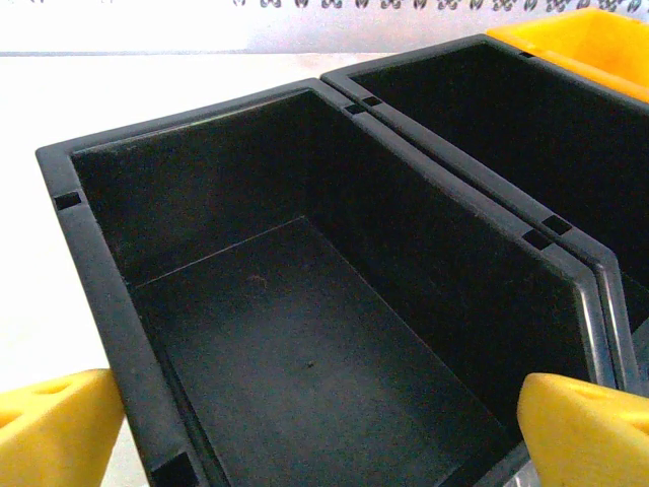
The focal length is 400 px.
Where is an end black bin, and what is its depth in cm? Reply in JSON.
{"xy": [320, 311], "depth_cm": 19.1}
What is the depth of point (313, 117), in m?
0.18
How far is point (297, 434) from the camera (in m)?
0.15
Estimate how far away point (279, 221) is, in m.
0.23
